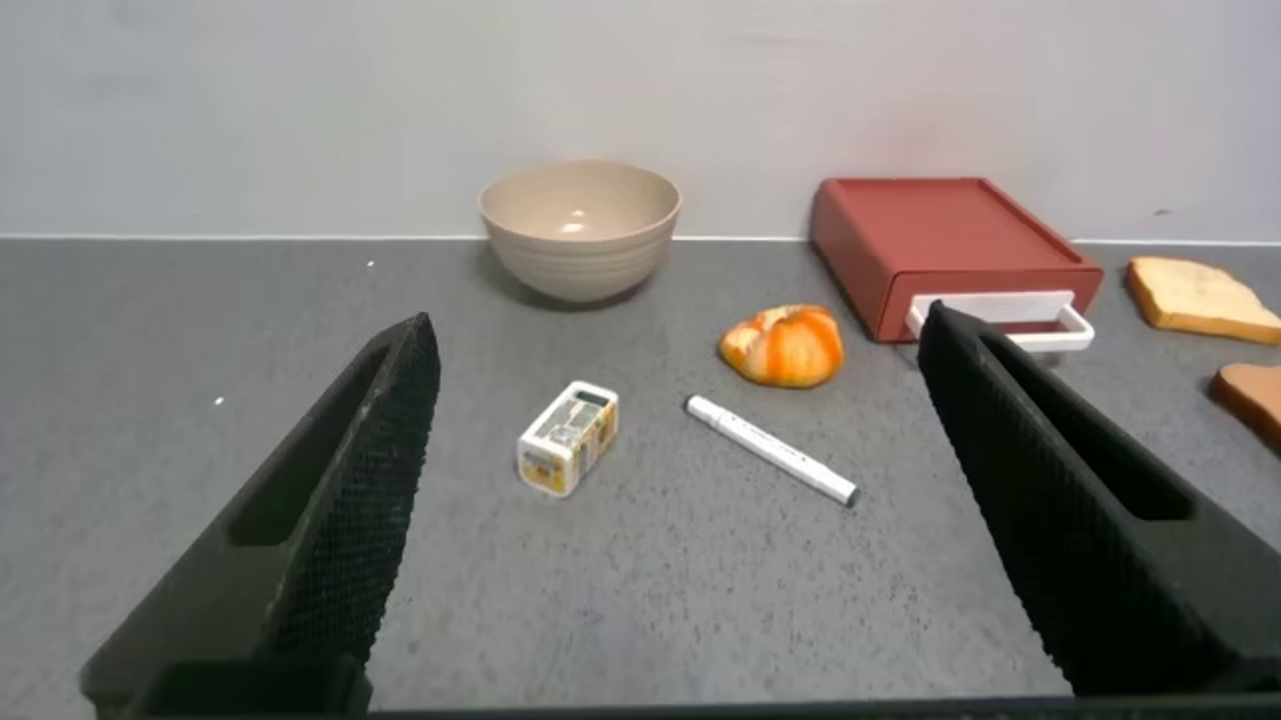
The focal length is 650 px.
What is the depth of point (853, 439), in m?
0.51
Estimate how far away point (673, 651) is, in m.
0.37
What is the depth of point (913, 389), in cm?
55.6
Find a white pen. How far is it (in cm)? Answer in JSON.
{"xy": [727, 423], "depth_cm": 50.1}
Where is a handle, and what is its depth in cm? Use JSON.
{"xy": [1015, 301], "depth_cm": 57.7}
